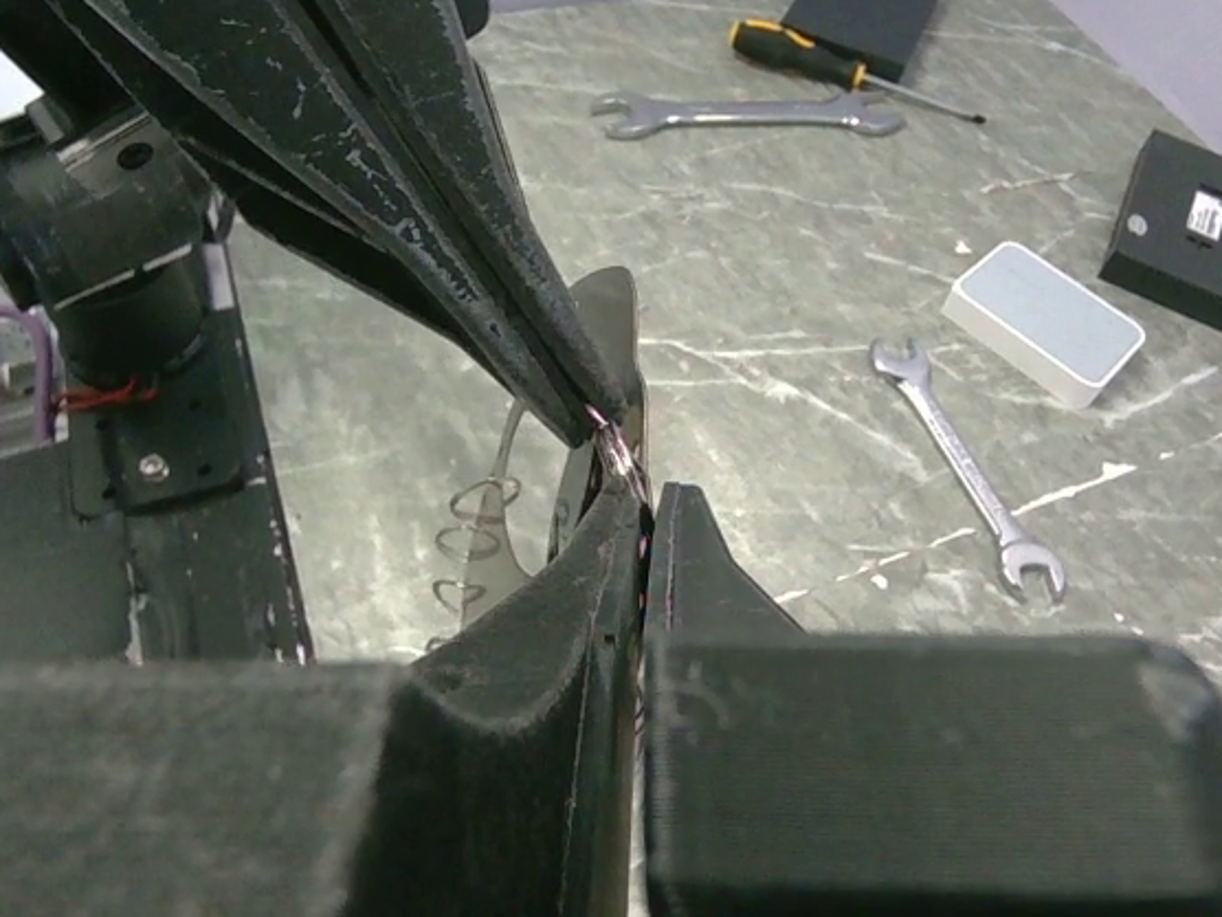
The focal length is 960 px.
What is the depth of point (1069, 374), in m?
0.54
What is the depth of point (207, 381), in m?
0.47
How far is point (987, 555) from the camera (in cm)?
48.3
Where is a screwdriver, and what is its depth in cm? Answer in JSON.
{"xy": [765, 42], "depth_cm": 70.5}
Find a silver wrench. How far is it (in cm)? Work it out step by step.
Pixel: (902, 366)
Edge pixels: (884, 343), (1030, 571)
Span in pixels = √((1030 − 884)² + (571 − 343)²) = 271 px
Actual span ≈ 15.3 cm
Depth = focal length × actual span / span in pixels = 960 × 15.3 / 271 = 54.2 cm
